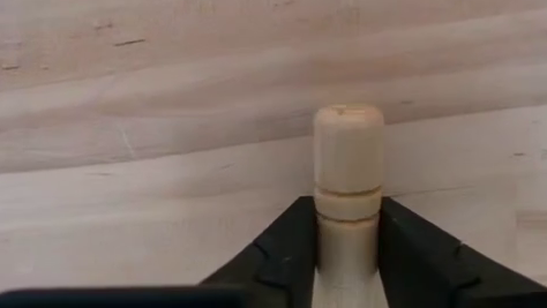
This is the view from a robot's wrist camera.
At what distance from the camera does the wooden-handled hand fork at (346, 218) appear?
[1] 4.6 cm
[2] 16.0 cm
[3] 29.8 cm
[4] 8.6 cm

4

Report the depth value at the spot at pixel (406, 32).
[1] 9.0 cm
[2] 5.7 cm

1

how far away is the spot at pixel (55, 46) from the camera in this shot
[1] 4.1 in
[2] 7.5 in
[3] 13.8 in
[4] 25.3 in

1

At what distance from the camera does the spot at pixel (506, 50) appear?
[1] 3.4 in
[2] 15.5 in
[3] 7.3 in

1

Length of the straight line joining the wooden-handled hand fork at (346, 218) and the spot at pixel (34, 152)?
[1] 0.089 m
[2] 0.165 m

1

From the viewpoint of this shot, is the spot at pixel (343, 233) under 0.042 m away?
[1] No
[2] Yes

1

